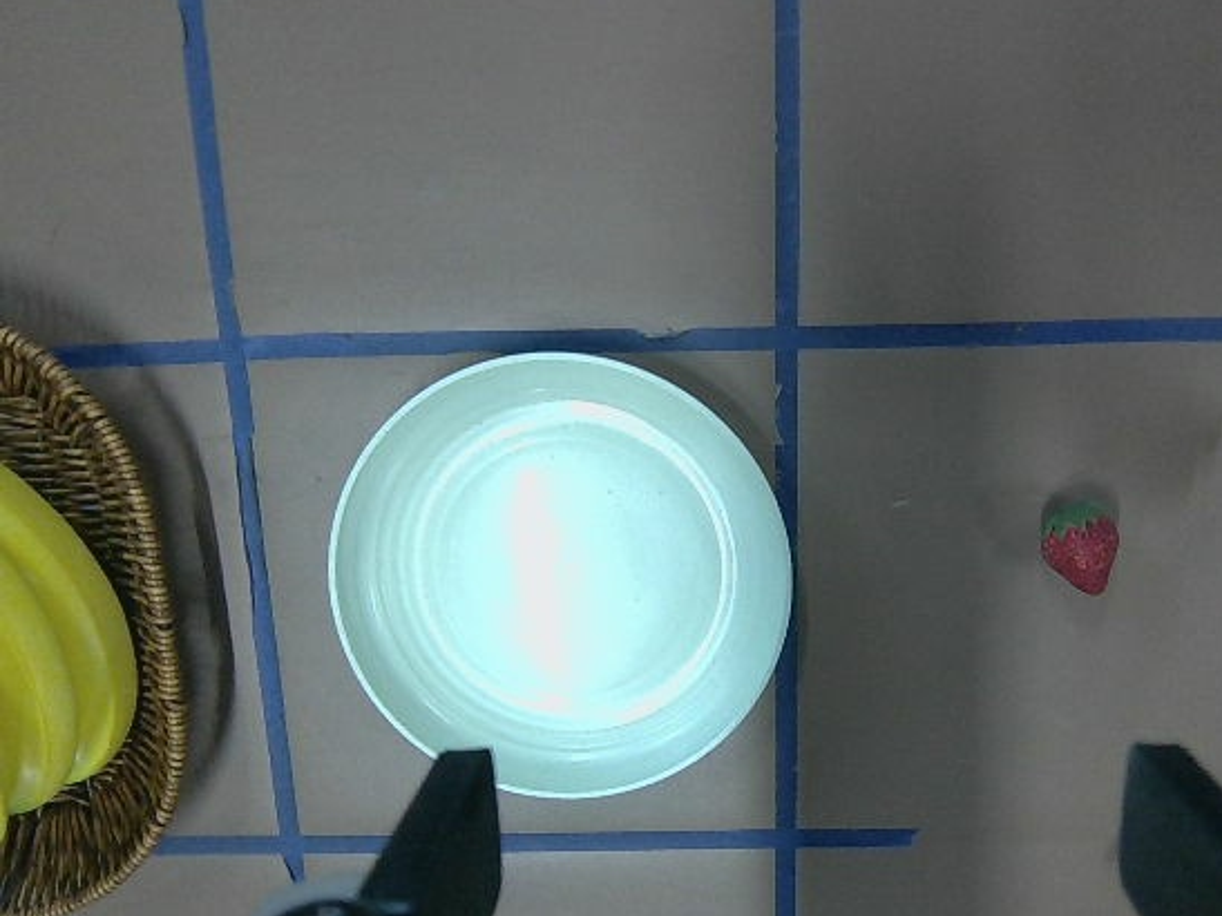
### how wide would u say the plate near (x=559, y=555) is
approximately 19.8 cm

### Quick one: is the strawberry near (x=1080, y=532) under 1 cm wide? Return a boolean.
false

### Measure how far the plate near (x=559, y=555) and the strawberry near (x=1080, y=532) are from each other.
approximately 22.4 cm

